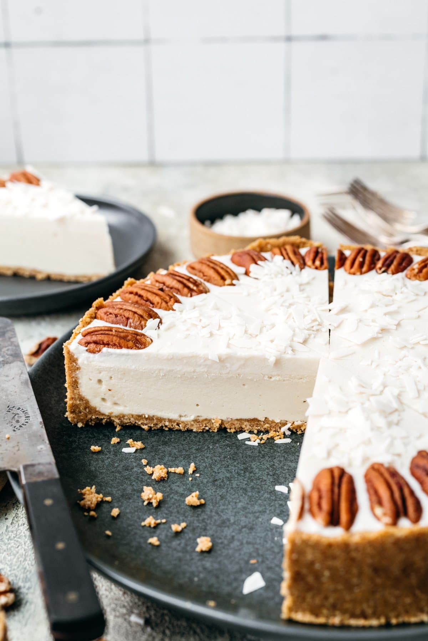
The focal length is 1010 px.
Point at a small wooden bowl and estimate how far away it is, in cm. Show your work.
Location: (235, 207)
Endpoints: (190, 229), (305, 207)
Apparent size = sqrt((305 - 190)**2 + (229 - 207)**2) = 117 px
Actual size ~ 7.1 cm
Distance = focal length * actual size / apparent size = 1010 * 7.1 / 117 = 61.3 cm
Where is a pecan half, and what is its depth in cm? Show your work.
Location: (112, 338)
Endpoints: (81, 338), (151, 339)
Apparent size = sqrt((151 - 81)**2 + (339 - 338)**2) = 70 px
Actual size ~ 3.2 cm
Distance = focal length * actual size / apparent size = 1010 * 3.2 / 70 = 46.2 cm
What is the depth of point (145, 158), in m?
0.855
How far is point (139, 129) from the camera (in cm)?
83.9
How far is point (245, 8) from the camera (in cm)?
78.7
